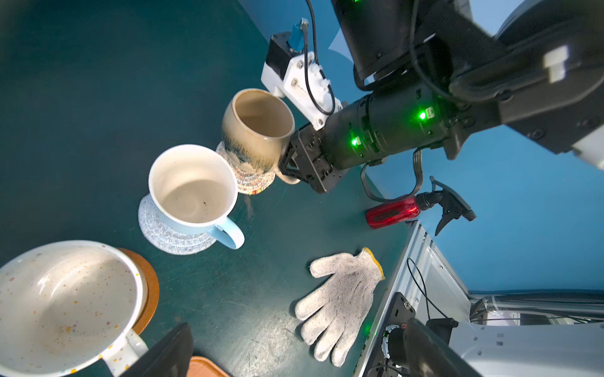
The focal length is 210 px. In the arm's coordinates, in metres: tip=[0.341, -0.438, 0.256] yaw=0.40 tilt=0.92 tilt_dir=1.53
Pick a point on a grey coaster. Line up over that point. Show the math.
Grey coaster: at (179, 244)
Where the gripper would land: (209, 301)
Offset right in the image ≈ -0.048 m
Offset up in the image ≈ 0.067 m
Image right, in the arm's axes = (cos(yaw), sin(yaw)) = (cos(0.40), sin(0.40)) = (0.921, 0.389)
Image up, in the arm's axes = (-sin(yaw), cos(yaw)) = (-0.389, 0.921)
Move = offset right × image right + offset up × image up = -0.048 × (0.921, 0.389) + 0.067 × (-0.389, 0.921) = (-0.070, 0.043) m
Target = tip + move = (0.341, -0.438) + (-0.070, 0.043) = (0.271, -0.395) m
Length of the move = √((-0.070)² + 0.043²) = 0.082 m
Lined up already (within 0.02 m)? 0.082 ≥ 0.02, so no
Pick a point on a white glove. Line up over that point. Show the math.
White glove: at (343, 299)
Where the gripper would land: (209, 301)
Offset right in the image ≈ 0.233 m
Offset up in the image ≈ -0.005 m
Image right, in the arm's axes = (cos(yaw), sin(yaw)) = (cos(0.40), sin(0.40)) = (0.921, 0.389)
Image up, in the arm's axes = (-sin(yaw), cos(yaw)) = (-0.389, 0.921)
Move = offset right × image right + offset up × image up = 0.233 × (0.921, 0.389) + (-0.005) × (-0.389, 0.921) = (0.217, 0.086) m
Target = tip + move = (0.341, -0.438) + (0.217, 0.086) = (0.558, -0.352) m
Length of the move = √(0.217² + 0.086²) = 0.233 m
Lined up already (within 0.02 m)? 0.233 ≥ 0.02, so no
